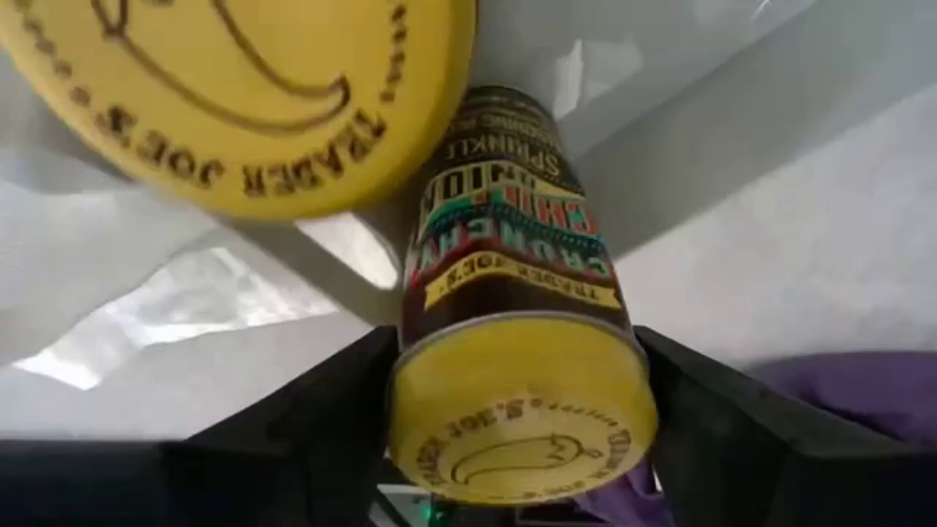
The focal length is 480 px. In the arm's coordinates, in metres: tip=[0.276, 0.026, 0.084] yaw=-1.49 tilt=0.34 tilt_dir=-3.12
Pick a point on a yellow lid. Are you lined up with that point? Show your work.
Yellow lid: at (520, 382)
Spot straight below the gripper: (503, 155)
Gap right in the image ≈ -0.002 m
Gap up in the image ≈ 0.024 m (measured parallel to the ground, though from here the point appears below the landing spot)
Image right, in the arm's axes = (cos(yaw), sin(yaw)) = (cos(-1.49), sin(-1.49)) = (0.081, -0.997)
Image up, in the arm's axes = (-sin(yaw), cos(yaw)) = (0.997, 0.081)
Move = gap right * image right + gap up * image up = -0.002 * (0.081, -0.997) + 0.024 * (0.997, 0.081) = (0.024, 0.004) m
Target = tip + move = (0.276, 0.026) + (0.024, 0.004) = (0.300, 0.030) m
Distance to move = sqrt(0.024^2 + 0.004^2) = 0.024 m
Lined up (within 0.02 m)? 0.024 >= 0.02, so no
